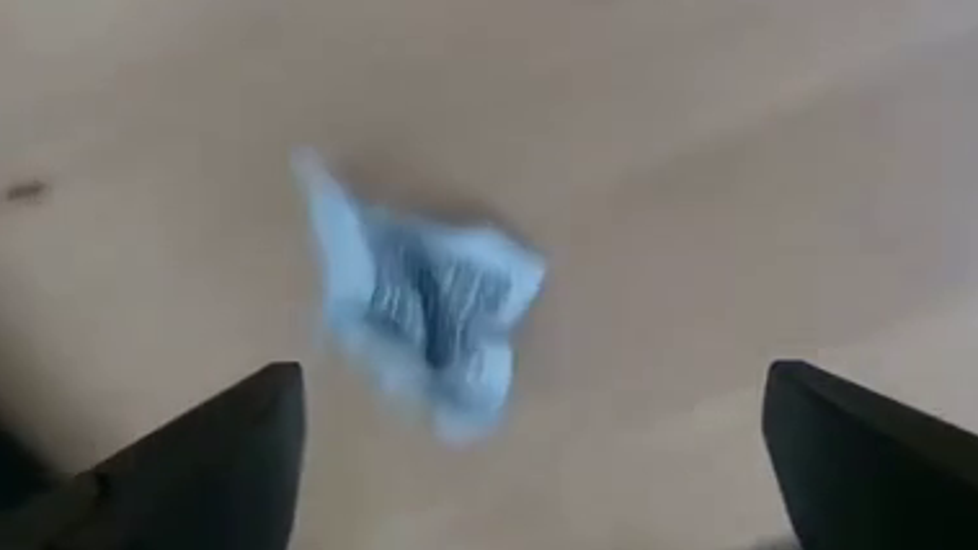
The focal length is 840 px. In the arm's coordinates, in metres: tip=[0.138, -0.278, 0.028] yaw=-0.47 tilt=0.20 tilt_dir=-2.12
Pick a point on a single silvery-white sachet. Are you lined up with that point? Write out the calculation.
Single silvery-white sachet: at (424, 298)
Going straight down, the gripper lands at: (522, 293)
Offset right in the picture ≈ -0.015 m
Offset up in the picture ≈ 0.000 m
Picture right, in the arm's axes = (cos(yaw), sin(yaw)) = (cos(-0.47), sin(-0.47)) = (0.892, -0.453)
Picture up, in the arm's axes = (-sin(yaw), cos(yaw)) = (0.453, 0.892)
Move = offset right × picture right + offset up × picture up = -0.015 × (0.892, -0.453) + 0.000 × (0.453, 0.892) = (-0.013, 0.007) m
New position = tip + move = (0.138, -0.278) + (-0.013, 0.007) = (0.125, -0.271) m
Length of the move = √((-0.013)² + 0.007²) = 0.015 m
Lined up (within 0.02 m)? 0.015 < 0.02, so yes
